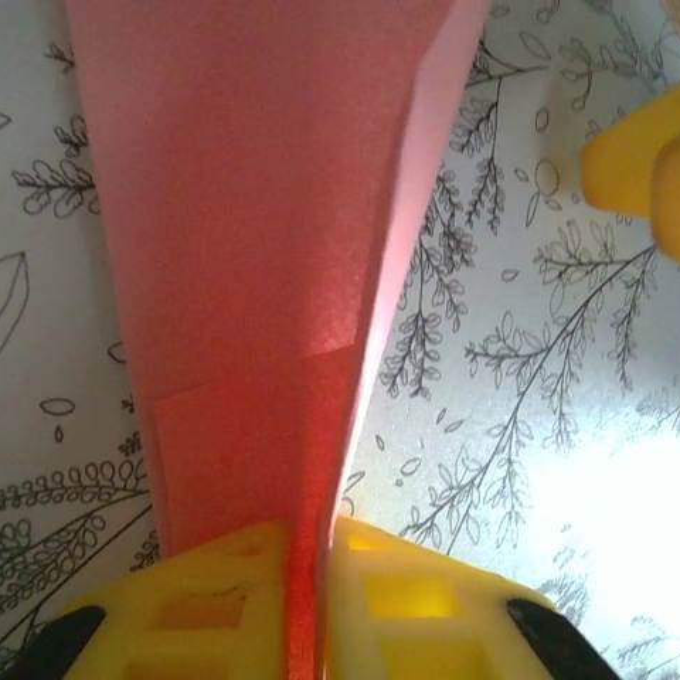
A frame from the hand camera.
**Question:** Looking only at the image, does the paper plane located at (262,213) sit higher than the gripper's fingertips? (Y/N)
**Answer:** Y

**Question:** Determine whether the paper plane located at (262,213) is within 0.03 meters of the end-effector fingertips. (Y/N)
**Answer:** N

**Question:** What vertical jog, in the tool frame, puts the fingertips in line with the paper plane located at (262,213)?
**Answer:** up 0.052 meters

